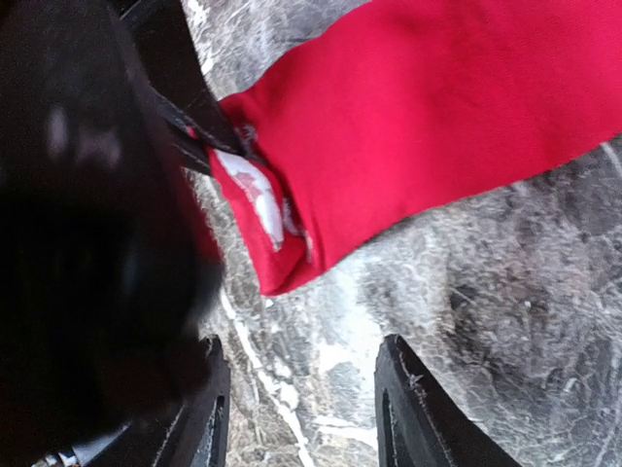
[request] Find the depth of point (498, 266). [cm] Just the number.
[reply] 9.3
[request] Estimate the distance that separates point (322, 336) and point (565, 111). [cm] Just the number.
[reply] 12.0
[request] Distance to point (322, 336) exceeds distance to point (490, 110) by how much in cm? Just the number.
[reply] 4.7
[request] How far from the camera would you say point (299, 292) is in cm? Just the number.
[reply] 13.6
